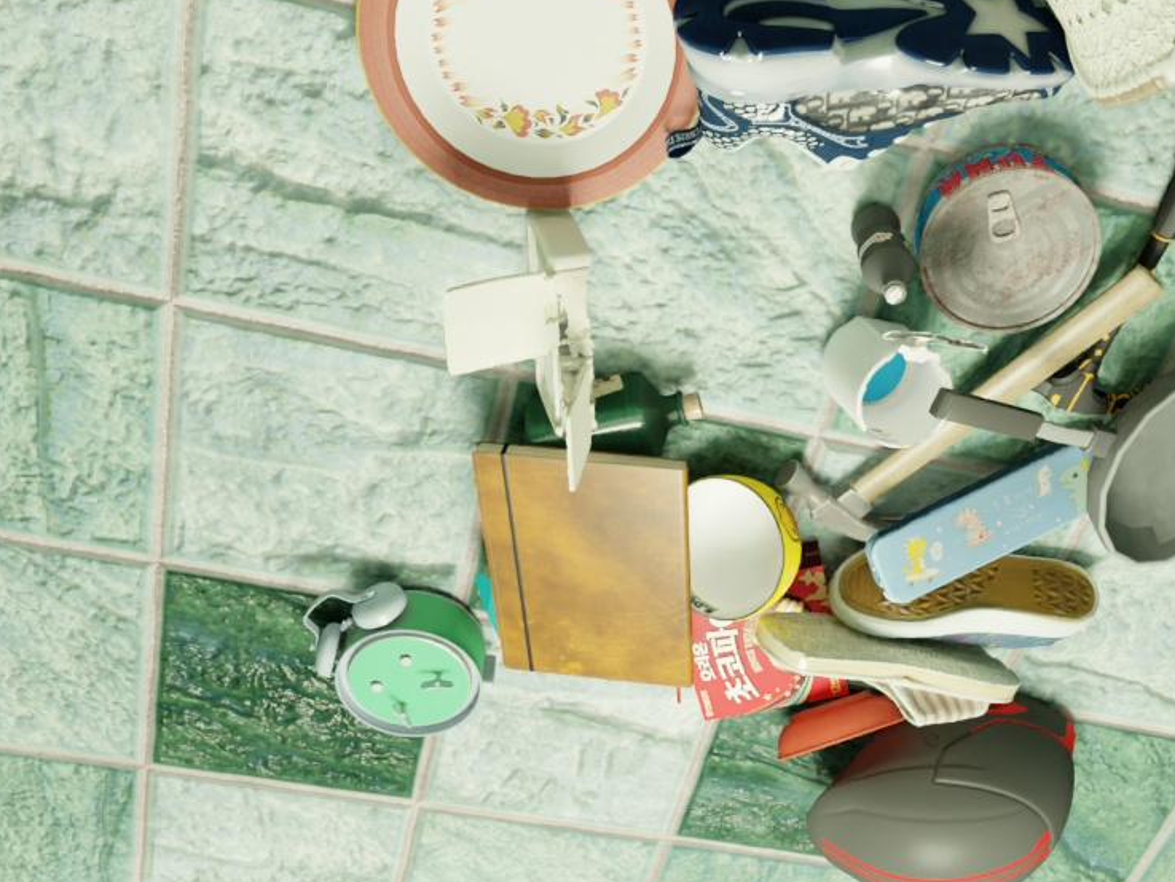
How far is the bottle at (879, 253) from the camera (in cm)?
102.3
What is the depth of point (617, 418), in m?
1.09
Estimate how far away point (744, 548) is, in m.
1.15
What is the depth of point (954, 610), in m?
1.22
